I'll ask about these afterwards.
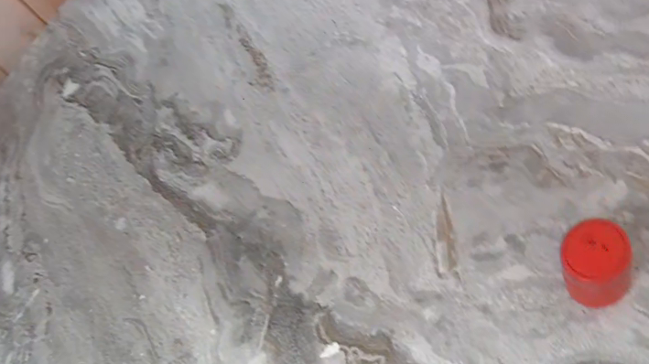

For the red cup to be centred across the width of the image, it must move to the left.
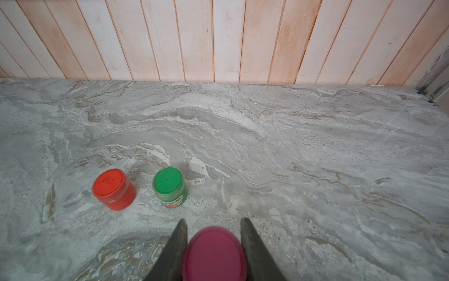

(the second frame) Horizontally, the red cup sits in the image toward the left.
